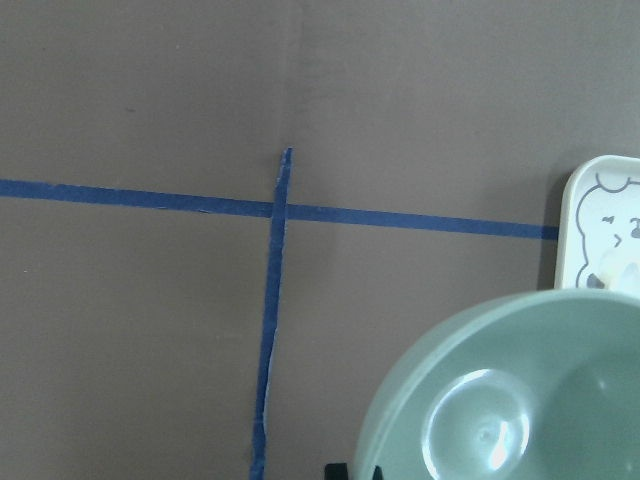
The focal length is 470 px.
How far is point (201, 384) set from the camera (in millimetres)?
298

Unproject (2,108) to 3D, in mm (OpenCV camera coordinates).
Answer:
(-183, -77, 267)

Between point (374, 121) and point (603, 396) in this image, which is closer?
point (603, 396)

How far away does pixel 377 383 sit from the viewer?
0.322 metres

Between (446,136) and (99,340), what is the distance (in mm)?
263

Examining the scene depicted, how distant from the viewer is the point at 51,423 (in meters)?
0.280

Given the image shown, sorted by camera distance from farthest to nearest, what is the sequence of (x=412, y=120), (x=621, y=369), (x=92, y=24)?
(x=412, y=120) → (x=92, y=24) → (x=621, y=369)

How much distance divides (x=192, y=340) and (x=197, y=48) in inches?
7.18

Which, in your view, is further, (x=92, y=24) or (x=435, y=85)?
(x=435, y=85)

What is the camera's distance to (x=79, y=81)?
0.901ft

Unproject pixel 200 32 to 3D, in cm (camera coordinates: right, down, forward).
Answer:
(-7.4, -13.0, 28.7)

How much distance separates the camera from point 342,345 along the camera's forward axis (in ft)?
1.037

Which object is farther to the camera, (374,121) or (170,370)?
(374,121)

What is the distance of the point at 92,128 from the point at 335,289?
7.11 inches

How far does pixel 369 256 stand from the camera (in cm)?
31.7

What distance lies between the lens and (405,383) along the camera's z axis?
169 mm

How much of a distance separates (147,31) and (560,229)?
0.311 metres

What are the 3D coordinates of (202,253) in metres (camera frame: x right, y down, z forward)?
(-0.074, 0.007, 0.294)

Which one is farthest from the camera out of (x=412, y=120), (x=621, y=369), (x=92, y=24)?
(x=412, y=120)

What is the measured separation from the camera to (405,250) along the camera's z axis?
1.058 feet

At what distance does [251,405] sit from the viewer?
0.999 ft

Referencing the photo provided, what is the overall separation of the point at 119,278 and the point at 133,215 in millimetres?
39

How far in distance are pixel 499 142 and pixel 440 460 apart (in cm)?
22.6
